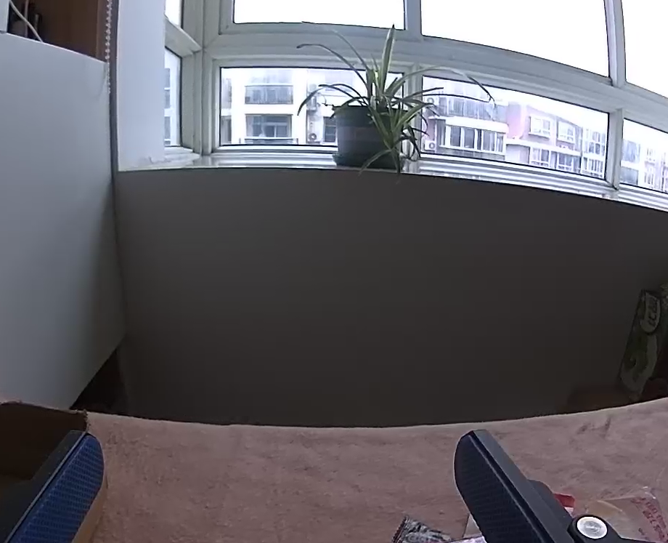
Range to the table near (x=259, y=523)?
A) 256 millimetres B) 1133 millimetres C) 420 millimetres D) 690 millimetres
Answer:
A
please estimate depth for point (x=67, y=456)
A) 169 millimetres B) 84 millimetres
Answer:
B
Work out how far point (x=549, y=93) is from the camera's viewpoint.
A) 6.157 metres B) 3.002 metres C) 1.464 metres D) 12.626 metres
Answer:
C
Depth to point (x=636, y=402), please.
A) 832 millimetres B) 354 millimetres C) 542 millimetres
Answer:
A
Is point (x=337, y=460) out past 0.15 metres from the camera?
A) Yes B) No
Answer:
A
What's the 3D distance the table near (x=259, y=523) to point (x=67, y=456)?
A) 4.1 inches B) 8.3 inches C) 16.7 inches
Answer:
B
